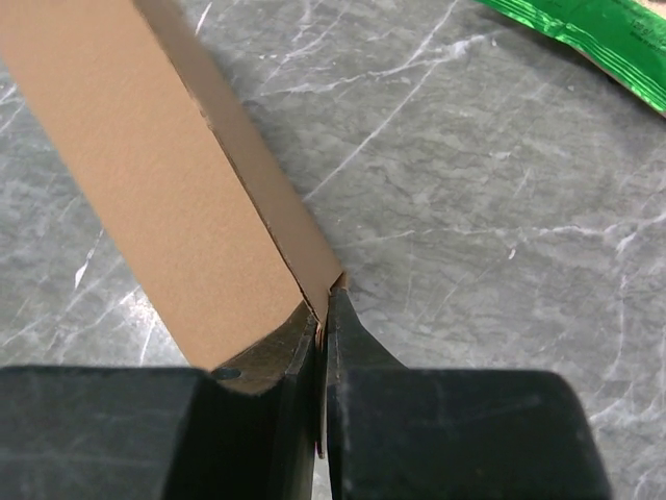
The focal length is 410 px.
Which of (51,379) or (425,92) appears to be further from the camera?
(425,92)

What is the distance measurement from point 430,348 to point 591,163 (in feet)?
0.676

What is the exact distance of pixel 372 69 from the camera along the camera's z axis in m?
0.363

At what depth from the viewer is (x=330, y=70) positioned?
0.365m

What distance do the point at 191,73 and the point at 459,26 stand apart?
0.275 meters

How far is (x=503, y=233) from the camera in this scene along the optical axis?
0.340m

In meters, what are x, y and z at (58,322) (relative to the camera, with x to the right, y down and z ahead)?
(-0.250, 0.066, 0.359)

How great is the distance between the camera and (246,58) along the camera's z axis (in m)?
0.372

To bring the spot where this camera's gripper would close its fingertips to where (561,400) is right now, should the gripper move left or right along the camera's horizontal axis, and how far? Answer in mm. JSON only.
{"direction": "right", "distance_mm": 23}

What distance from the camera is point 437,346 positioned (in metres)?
0.334

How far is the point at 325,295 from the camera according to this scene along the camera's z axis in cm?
13.3

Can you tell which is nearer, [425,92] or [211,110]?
[211,110]

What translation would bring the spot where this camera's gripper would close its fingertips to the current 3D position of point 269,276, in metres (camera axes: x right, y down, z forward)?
(-0.021, -0.008, 0.002)

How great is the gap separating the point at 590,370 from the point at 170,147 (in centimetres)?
34.2

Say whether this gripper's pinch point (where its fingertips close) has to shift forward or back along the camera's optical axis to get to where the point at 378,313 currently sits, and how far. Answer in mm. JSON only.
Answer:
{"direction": "forward", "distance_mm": 191}

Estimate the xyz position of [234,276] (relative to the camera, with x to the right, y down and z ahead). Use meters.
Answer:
(-0.040, 0.011, 0.155)

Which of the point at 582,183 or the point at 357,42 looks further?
the point at 357,42

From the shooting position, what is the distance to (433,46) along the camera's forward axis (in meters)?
0.361

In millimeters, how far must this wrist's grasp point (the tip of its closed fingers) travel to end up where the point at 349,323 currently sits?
44

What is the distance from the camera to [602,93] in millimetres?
346

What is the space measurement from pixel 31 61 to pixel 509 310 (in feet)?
1.105

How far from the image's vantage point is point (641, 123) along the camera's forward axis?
34.1 centimetres

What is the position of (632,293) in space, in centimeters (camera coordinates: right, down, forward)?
(23.6, 3.7, 32.8)

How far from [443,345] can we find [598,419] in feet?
0.436

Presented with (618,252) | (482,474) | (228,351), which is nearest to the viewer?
(482,474)

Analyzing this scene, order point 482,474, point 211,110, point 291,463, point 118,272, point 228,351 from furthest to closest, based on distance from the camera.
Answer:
point 118,272 → point 211,110 → point 228,351 → point 291,463 → point 482,474

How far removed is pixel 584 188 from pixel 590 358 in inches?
5.50
